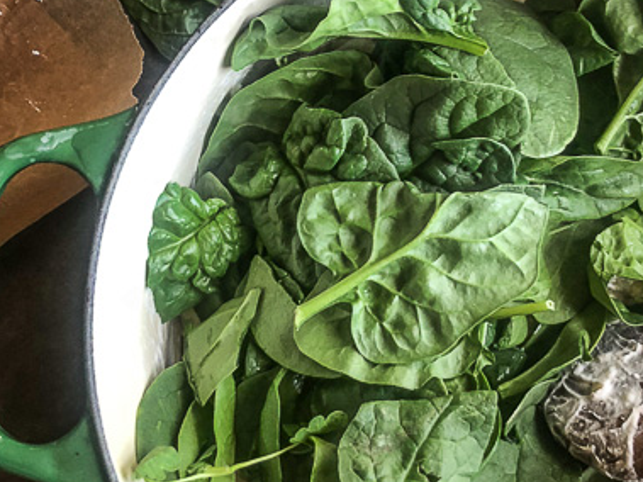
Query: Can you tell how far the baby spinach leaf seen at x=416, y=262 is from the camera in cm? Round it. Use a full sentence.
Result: The range from the camera to the baby spinach leaf seen at x=416, y=262 is 42 centimetres.
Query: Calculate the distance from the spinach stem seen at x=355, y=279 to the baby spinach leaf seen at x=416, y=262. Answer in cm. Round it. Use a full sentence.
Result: The spinach stem seen at x=355, y=279 and the baby spinach leaf seen at x=416, y=262 are 2 centimetres apart.
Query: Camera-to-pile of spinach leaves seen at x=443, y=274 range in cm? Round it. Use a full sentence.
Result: The range from the camera to the pile of spinach leaves seen at x=443, y=274 is 42 centimetres.
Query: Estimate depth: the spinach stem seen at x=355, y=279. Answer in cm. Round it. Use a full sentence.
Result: Looking through the camera, the spinach stem seen at x=355, y=279 is about 42 centimetres away.
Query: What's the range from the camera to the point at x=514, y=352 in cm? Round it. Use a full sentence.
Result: The point at x=514, y=352 appears at a camera distance of 46 centimetres.
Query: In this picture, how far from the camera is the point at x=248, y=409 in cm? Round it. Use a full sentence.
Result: The z-distance from the camera to the point at x=248, y=409 is 46 centimetres.
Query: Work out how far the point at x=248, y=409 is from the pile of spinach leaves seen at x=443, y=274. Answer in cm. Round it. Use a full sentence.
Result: The straight-line distance between the point at x=248, y=409 and the pile of spinach leaves seen at x=443, y=274 is 9 centimetres.
